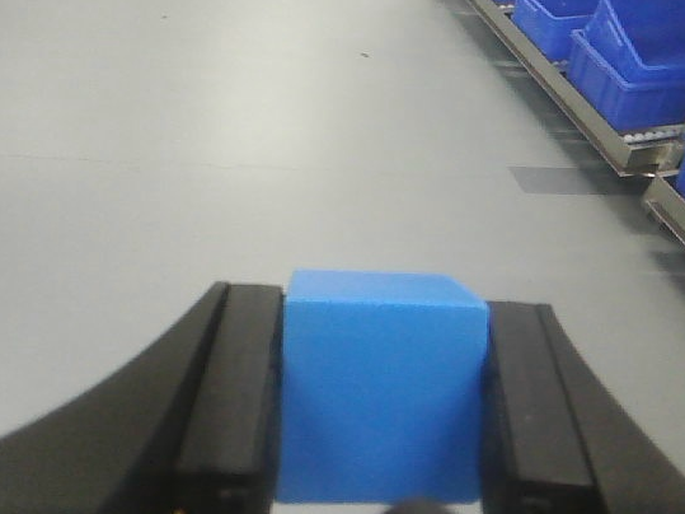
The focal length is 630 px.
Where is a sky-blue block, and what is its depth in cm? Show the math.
Pixel: (385, 351)
Edges: (379, 501), (387, 274)
Size in the image = √((387 − 379)² + (501 − 274)²) = 227 px
Actual size ≈ 4.2 cm
Distance from the camera = focal length × actual size ÷ size in the image = 630 × 4.2 ÷ 227 = 11.7 cm
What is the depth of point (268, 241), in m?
1.486
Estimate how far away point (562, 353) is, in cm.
10.5
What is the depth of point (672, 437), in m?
1.287
